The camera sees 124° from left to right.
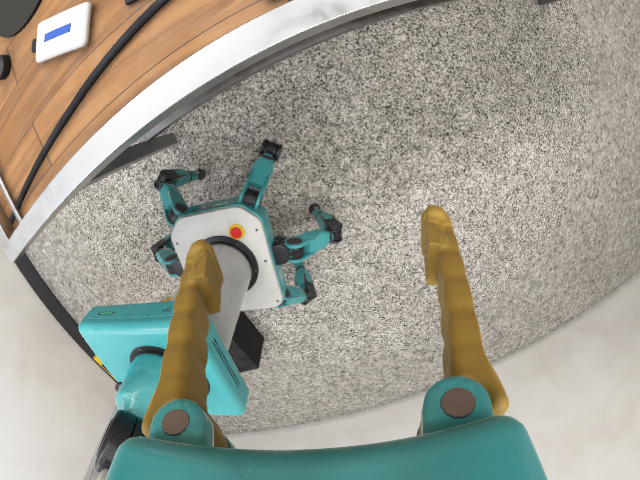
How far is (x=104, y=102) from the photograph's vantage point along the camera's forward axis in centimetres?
30.1

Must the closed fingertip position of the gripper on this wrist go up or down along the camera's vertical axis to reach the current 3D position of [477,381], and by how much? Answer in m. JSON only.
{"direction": "down", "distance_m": 0.036}

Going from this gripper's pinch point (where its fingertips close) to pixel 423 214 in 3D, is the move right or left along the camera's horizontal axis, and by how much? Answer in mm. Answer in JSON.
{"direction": "right", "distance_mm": 60}

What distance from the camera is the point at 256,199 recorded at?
31.35 inches

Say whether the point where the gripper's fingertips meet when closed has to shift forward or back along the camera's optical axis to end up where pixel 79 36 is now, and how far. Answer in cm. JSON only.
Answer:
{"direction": "forward", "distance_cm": 6.0}

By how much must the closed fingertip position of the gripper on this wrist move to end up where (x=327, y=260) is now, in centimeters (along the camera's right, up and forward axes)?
(3.5, -8.9, 114.9)

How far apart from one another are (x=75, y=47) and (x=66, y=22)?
0.05m

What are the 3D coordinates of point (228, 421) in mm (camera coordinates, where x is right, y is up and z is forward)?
(-754, -1496, 2038)

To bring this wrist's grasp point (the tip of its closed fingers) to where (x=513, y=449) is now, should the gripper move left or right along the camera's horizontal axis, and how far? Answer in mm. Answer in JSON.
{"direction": "right", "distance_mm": 39}

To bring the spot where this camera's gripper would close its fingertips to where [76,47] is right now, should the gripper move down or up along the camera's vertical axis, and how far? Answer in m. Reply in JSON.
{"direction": "up", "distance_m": 0.270}

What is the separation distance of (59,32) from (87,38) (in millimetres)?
58

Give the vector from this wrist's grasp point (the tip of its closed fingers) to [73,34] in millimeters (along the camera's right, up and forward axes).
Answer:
(-338, 287, 56)

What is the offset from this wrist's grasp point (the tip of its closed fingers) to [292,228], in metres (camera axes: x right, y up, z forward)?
(-0.115, 0.052, 1.075)

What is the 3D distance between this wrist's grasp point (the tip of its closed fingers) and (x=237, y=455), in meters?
0.14

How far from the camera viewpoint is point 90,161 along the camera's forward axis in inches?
12.01

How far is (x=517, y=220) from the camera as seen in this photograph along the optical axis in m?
1.24

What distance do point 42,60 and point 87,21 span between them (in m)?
0.11

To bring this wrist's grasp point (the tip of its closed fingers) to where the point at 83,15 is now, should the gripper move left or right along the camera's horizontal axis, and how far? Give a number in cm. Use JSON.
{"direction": "left", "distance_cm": 31.9}

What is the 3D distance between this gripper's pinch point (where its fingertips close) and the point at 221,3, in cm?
31.6

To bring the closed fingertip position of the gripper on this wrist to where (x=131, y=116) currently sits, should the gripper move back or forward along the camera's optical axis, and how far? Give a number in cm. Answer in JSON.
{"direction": "forward", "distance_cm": 10.7}
